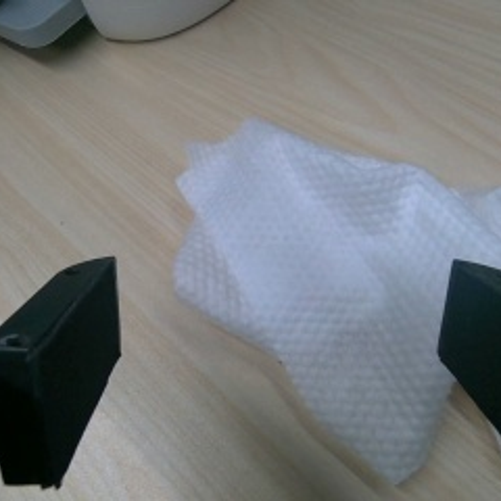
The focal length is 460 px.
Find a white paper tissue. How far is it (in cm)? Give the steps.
Pixel: (328, 234)
Endpoints: (375, 467), (433, 178)
Apparent size = √((433 − 375)² + (467 − 178)²) = 295 px
Actual size ≈ 9.3 cm
Distance from the camera = focal length × actual size / apparent size = 460 × 9.3 / 295 = 14.5 cm
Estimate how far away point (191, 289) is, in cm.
15.4
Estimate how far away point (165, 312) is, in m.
0.170
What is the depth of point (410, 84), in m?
0.209
